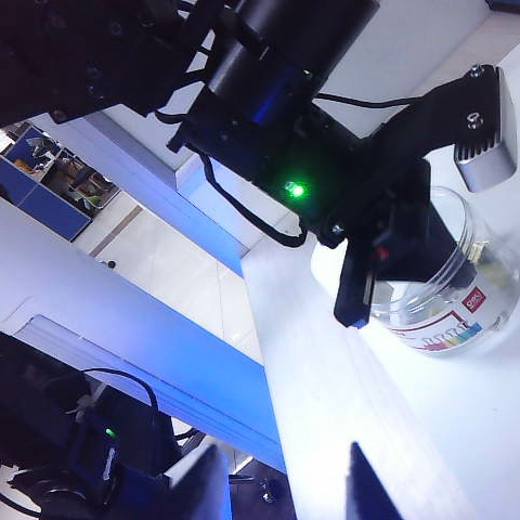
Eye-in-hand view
- What's the sideways correction so the jaws line up with the box seen at (458,288)?
a) left by 79 mm b) right by 79 mm
- b
- Give me the range from the camera to the box seen at (458,288).
a) 291 mm b) 153 mm c) 554 mm d) 80 mm
- a
